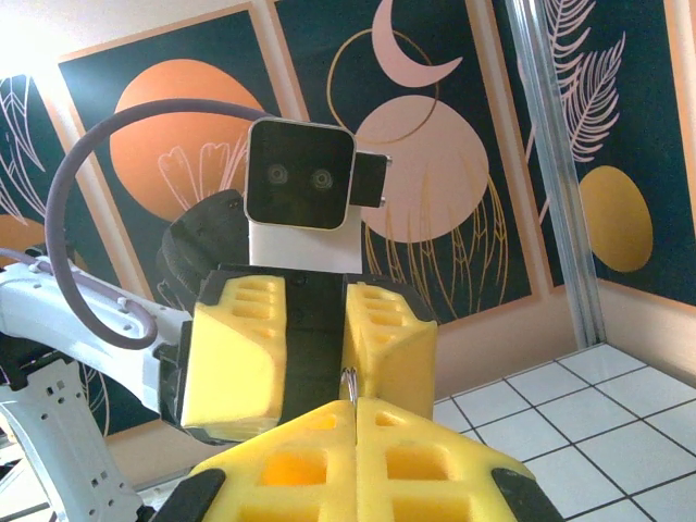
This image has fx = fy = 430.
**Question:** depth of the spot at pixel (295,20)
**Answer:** I'd say 68.6 cm.

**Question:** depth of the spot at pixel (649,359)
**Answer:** I'd say 70.7 cm.

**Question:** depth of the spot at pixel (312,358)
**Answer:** I'd say 17.5 cm.

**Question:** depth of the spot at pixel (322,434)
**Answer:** I'd say 7.5 cm.

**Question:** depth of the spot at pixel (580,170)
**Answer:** I'd say 73.8 cm.

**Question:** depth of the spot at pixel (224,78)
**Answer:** I'd say 68.9 cm.

